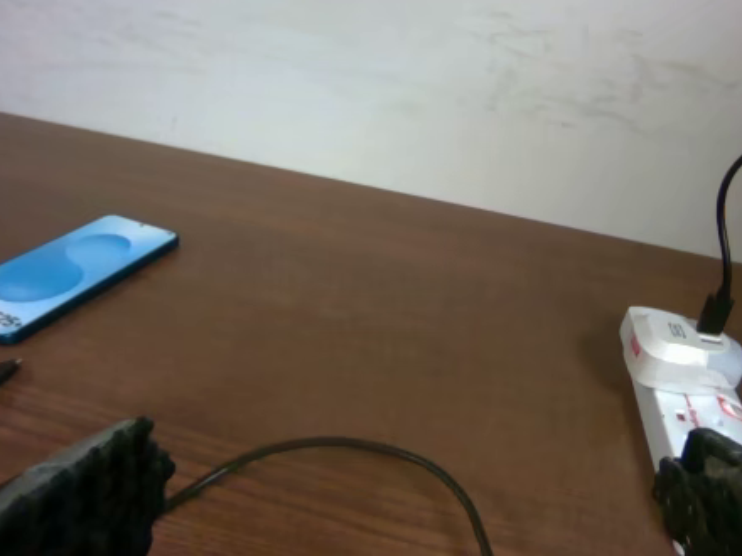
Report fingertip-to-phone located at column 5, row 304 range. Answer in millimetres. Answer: About 371 millimetres straight-line.
